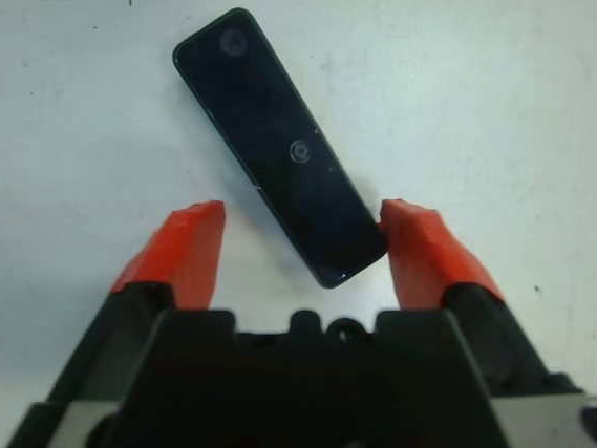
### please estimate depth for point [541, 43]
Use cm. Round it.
12 cm

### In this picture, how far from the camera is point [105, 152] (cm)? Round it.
11 cm

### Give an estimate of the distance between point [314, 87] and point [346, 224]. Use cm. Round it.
5 cm

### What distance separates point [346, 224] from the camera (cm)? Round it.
11 cm

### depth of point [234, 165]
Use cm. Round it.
12 cm

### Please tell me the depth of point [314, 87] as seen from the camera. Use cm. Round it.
11 cm

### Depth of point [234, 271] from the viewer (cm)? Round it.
12 cm

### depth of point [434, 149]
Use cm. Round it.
12 cm

